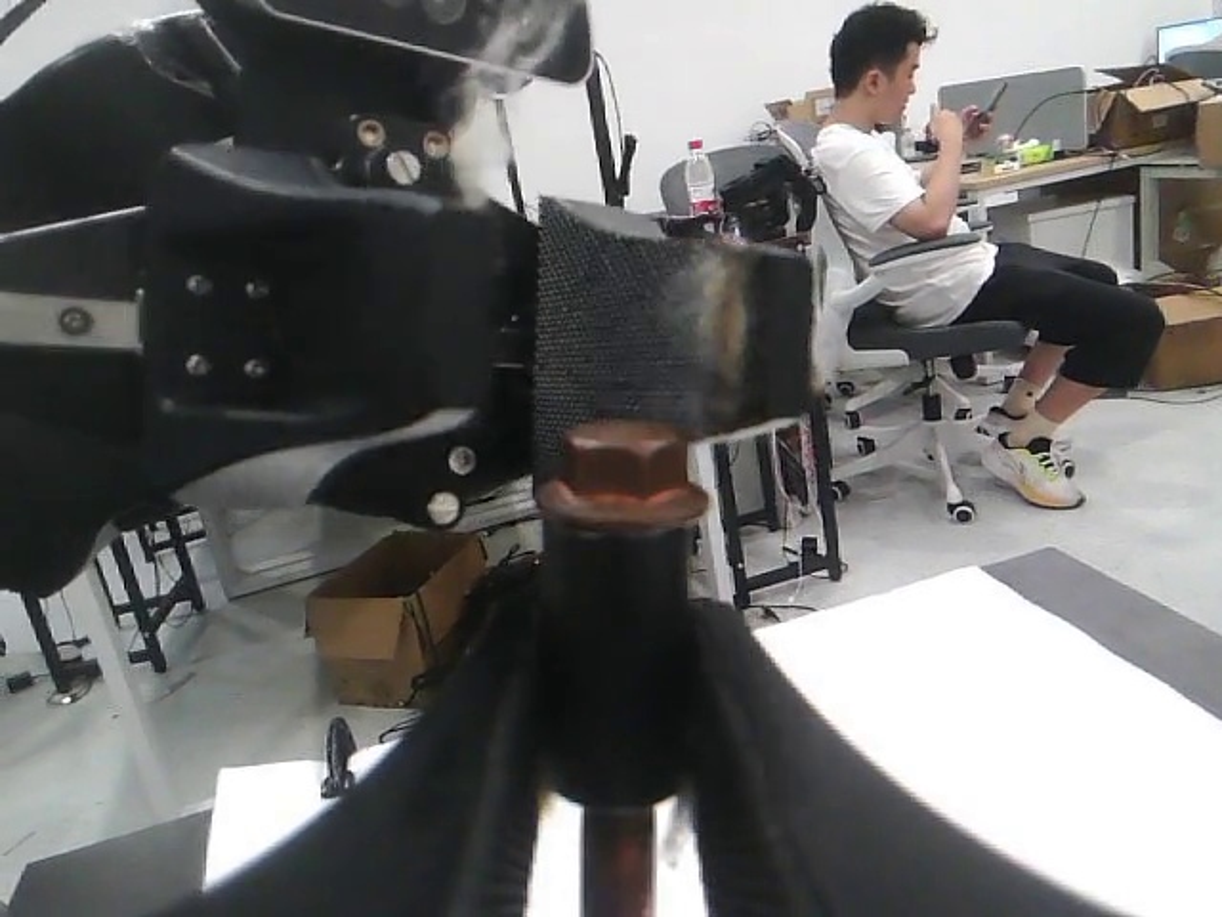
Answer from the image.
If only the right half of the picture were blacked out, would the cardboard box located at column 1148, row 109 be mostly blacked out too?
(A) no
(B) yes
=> B
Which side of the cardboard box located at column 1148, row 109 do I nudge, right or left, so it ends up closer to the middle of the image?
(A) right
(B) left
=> A
